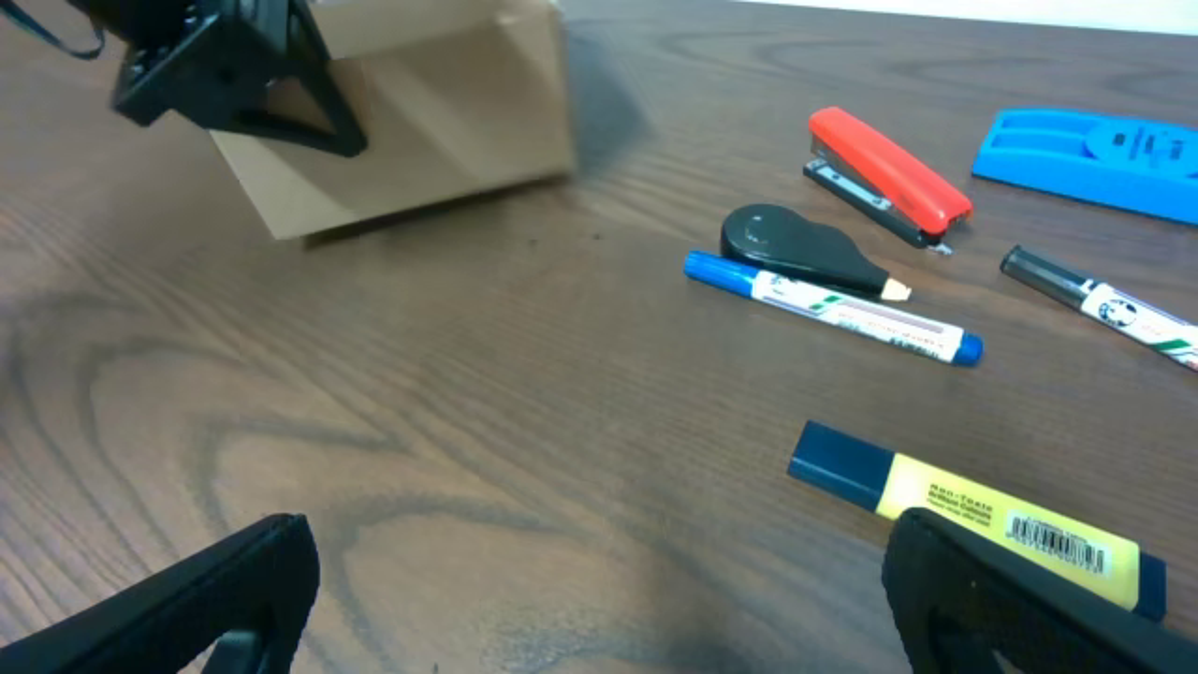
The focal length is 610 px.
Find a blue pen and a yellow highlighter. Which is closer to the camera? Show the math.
Blue pen: at (921, 336), depth ≈ 26.5 cm
Yellow highlighter: at (871, 476), depth ≈ 21.9 cm
Depths: 21.9 < 26.5
Closer: yellow highlighter
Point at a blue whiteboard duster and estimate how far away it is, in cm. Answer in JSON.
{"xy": [1116, 161], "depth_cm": 31.0}
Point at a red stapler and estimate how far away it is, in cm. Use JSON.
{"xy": [863, 167], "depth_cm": 32.6}
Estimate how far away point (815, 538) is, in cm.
22.3
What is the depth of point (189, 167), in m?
0.48
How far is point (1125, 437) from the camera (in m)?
0.23
